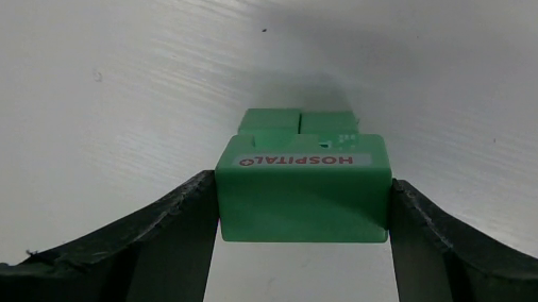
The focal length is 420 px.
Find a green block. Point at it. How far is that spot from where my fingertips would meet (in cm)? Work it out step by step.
Where the fingertips would meet: at (304, 184), depth ≈ 14.9 cm
Green block: at (301, 179), depth ≈ 13.9 cm
Forward = object depth − fingertip depth = 13.9 − 14.9 = -1.0 cm
Right of the fingertips ≈ 0.0 cm
Down from the fingertips ≈ -0.3 cm
Total distance = √(forward² + right² + down²) = √((-1.0)² + 0.0² + (-0.3)²) = 1.0 cm
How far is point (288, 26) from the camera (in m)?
0.215
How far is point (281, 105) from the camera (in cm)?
23.1
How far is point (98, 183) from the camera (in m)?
0.247
